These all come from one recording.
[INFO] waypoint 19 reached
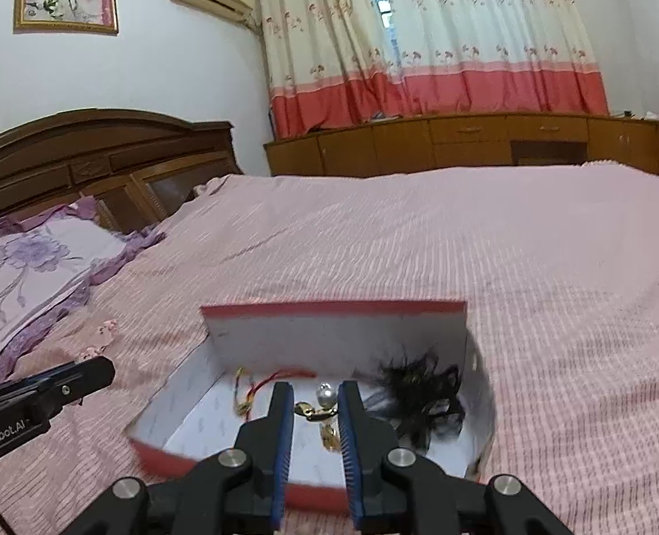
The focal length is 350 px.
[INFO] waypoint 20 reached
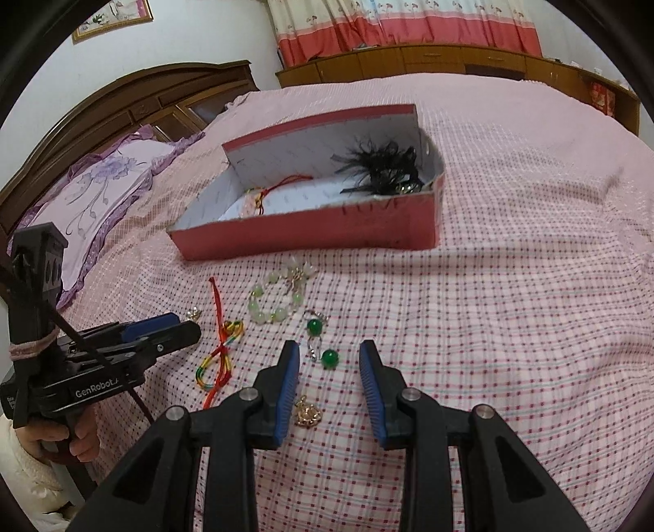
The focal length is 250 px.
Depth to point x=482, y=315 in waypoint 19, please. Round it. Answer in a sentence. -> The distance from the camera to point x=482, y=315 in waypoint 19 is 38 centimetres.
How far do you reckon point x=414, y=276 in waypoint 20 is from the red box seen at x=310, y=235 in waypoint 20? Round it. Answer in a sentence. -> Going straight from point x=414, y=276 in waypoint 20 to the red box seen at x=310, y=235 in waypoint 20 covers 8 centimetres.
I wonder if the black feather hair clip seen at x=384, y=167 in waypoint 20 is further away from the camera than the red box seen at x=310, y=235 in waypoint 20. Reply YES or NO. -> YES
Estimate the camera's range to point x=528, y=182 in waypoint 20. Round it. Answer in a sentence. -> Point x=528, y=182 in waypoint 20 lies at roughly 19 centimetres from the camera.
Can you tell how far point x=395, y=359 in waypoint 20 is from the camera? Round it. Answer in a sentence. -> The distance from the camera to point x=395, y=359 in waypoint 20 is 13 centimetres.
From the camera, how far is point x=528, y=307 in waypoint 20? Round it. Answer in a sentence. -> Measured from the camera, point x=528, y=307 in waypoint 20 is 12 centimetres away.
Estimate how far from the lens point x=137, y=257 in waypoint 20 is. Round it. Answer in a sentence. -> The camera is separated from point x=137, y=257 in waypoint 20 by 33 centimetres.
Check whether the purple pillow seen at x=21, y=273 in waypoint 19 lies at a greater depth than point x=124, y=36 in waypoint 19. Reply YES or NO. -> NO
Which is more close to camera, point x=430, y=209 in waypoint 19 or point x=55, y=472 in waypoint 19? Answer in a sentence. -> Checking point x=430, y=209 in waypoint 19 against point x=55, y=472 in waypoint 19, the one with less depth is point x=55, y=472 in waypoint 19.
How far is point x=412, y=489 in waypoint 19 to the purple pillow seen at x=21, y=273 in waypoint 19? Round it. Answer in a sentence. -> Taking depth into account, point x=412, y=489 in waypoint 19 and the purple pillow seen at x=21, y=273 in waypoint 19 are 90 centimetres apart.
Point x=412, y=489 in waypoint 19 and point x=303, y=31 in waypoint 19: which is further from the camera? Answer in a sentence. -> Given point x=412, y=489 in waypoint 19 and point x=303, y=31 in waypoint 19, the farther one from the lens is point x=303, y=31 in waypoint 19.
